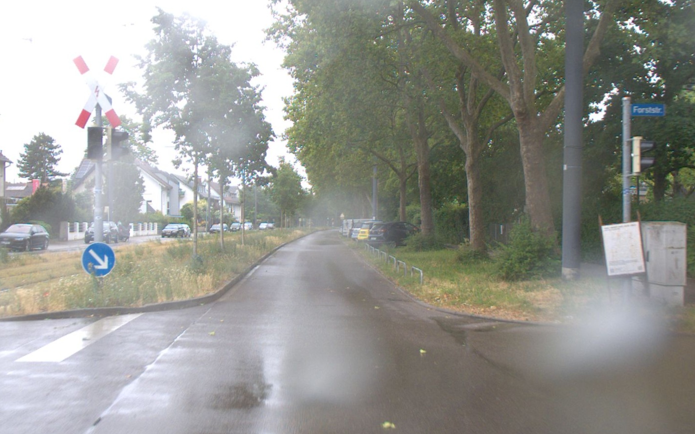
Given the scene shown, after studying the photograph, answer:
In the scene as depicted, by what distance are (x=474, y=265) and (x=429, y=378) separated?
60.7 feet

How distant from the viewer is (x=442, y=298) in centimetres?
1755

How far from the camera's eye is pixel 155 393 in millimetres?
13940

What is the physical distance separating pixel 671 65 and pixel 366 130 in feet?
60.2

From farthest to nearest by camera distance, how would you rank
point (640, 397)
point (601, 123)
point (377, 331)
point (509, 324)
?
point (601, 123) → point (509, 324) → point (377, 331) → point (640, 397)

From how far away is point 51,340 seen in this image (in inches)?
533

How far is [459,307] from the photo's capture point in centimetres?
1614

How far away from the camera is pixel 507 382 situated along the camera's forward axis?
8011 millimetres

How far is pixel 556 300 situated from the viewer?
15.7m

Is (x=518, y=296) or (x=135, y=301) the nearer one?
(x=135, y=301)

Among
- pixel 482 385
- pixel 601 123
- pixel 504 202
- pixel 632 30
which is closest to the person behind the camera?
pixel 482 385

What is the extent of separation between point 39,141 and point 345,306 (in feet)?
21.2

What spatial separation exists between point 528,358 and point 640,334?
3792 mm

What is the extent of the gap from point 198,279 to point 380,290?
5.20 meters

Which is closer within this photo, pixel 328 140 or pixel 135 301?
pixel 135 301

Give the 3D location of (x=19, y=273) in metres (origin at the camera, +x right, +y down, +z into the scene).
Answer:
(-10.04, 1.65, 23.93)

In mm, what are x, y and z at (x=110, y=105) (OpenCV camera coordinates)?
(-4214, -1891, 13957)

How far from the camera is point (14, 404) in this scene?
13172 mm

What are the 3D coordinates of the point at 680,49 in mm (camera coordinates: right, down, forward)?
(9064, -4348, 21966)

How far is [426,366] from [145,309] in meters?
6.59

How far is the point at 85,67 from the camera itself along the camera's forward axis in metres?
13.9

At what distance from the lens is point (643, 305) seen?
1412 cm

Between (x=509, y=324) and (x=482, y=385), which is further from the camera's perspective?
(x=509, y=324)
